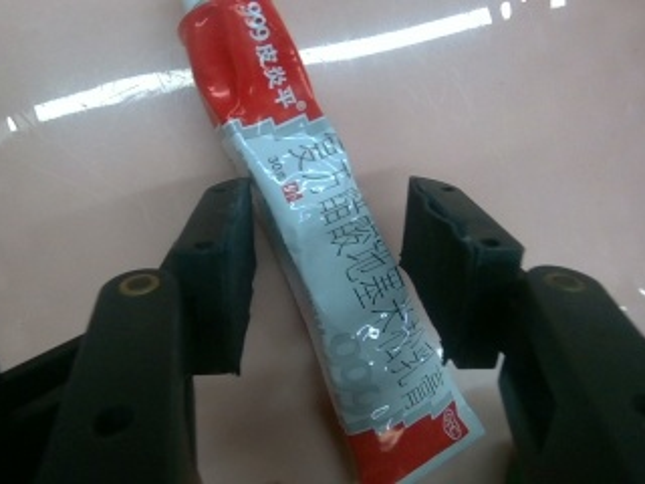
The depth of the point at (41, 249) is 10.0 cm.
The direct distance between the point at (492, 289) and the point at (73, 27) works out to 10.9 cm.
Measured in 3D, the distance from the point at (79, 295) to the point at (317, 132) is 6.7 cm.
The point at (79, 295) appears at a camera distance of 10.1 cm.
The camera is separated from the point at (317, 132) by 9.0 cm.
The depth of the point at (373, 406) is 10.1 cm.
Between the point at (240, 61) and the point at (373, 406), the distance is 8.2 cm.
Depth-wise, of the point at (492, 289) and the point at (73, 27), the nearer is the point at (492, 289).
